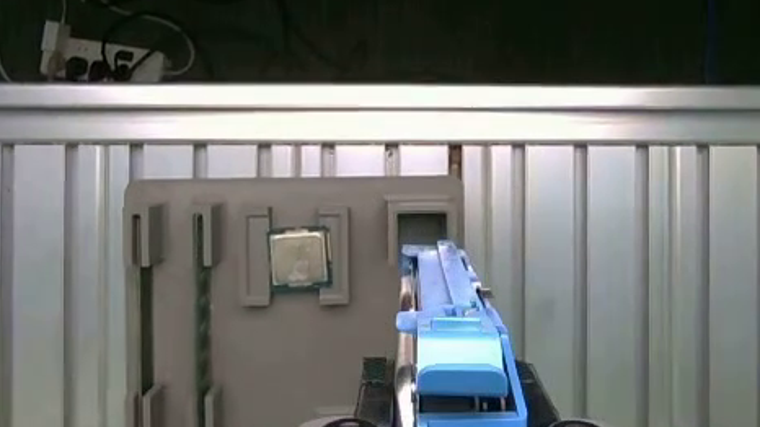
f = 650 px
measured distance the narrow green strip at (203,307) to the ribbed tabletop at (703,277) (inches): 12.3
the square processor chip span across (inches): 1.3
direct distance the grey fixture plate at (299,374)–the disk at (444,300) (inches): 10.0
